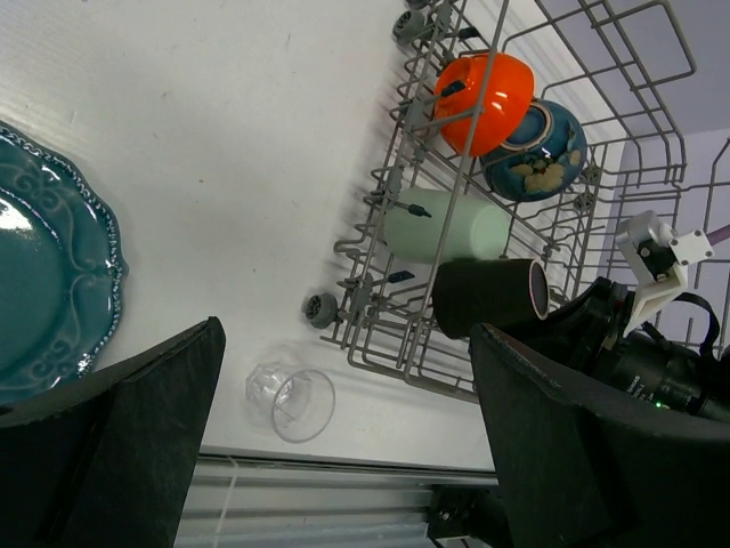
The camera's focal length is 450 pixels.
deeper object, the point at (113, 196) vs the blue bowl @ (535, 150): the blue bowl @ (535, 150)
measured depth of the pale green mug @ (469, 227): 383 millimeters
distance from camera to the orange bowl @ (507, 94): 426 millimeters
